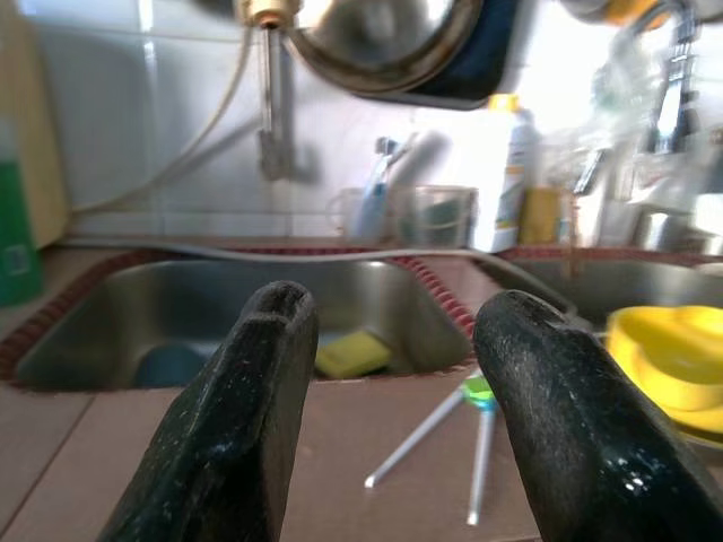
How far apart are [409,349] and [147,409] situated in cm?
38.1

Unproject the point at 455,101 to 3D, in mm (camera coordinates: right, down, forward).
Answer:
(136, -249, 674)

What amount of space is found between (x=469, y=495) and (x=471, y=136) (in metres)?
0.56

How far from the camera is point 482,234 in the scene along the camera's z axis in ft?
2.22

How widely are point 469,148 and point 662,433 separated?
67.4 cm

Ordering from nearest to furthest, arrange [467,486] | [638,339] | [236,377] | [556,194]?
[236,377] < [467,486] < [638,339] < [556,194]

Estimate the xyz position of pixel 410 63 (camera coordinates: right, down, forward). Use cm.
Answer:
(6.2, -27.3, 60.5)

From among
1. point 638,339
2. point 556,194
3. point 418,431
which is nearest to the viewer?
point 418,431

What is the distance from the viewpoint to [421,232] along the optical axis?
2.097 ft

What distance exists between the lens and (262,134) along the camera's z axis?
1.950ft

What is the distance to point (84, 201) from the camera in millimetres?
640

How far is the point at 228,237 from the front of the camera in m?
0.69

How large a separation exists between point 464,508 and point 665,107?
1.822 feet

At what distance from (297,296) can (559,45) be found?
0.77 metres

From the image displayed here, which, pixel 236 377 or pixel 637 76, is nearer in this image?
pixel 236 377

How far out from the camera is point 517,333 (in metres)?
0.09

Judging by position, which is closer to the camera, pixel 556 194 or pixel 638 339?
pixel 638 339

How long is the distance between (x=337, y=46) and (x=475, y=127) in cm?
23.6

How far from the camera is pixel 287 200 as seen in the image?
699 millimetres

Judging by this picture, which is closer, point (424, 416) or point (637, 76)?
point (424, 416)

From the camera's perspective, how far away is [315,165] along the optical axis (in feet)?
2.26

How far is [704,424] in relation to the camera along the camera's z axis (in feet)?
0.87

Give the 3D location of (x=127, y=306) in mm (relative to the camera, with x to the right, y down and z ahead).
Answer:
(-297, 47, 571)
